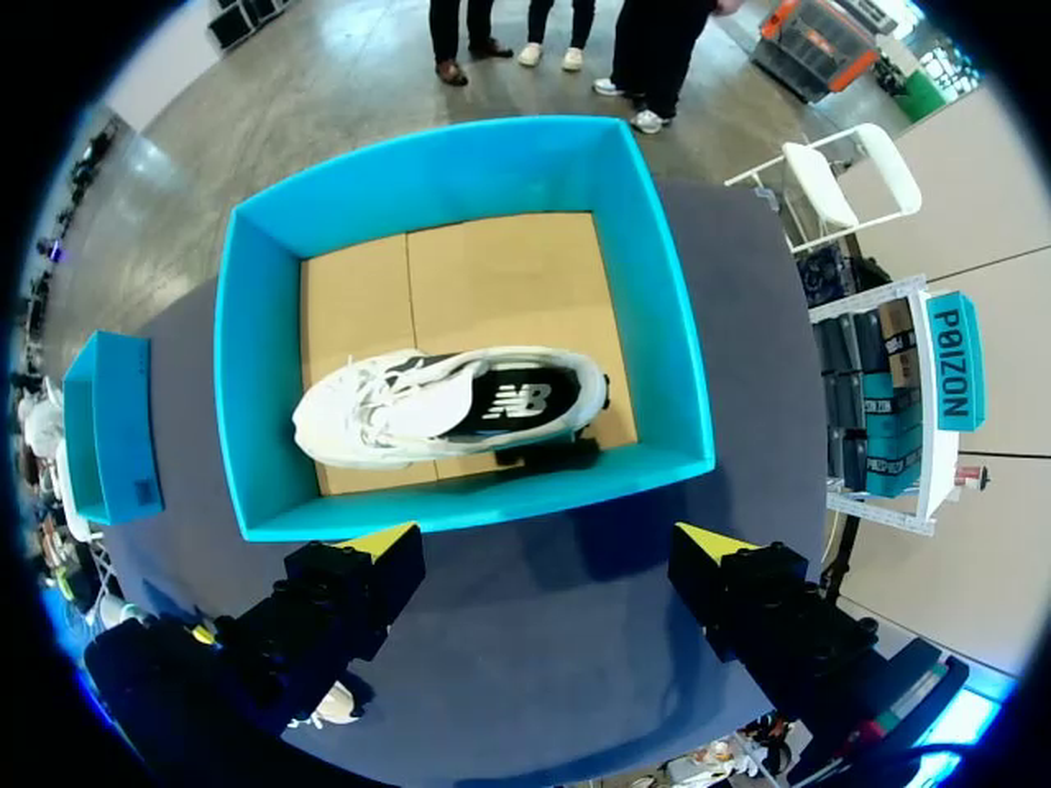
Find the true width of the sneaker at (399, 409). Something like 7.2 centimetres.
